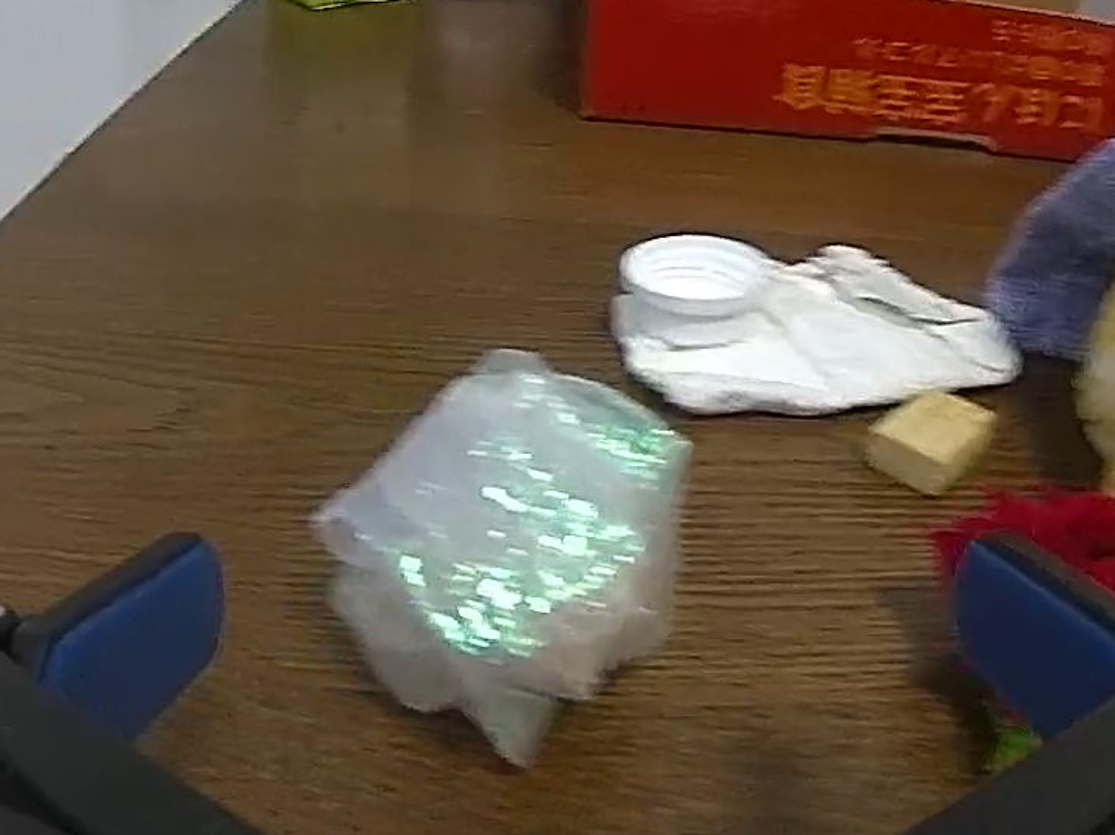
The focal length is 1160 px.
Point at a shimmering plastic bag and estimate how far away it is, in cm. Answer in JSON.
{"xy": [505, 550], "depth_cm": 17.5}
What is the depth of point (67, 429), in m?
0.277
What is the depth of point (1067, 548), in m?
0.200
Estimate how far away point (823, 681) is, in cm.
21.6
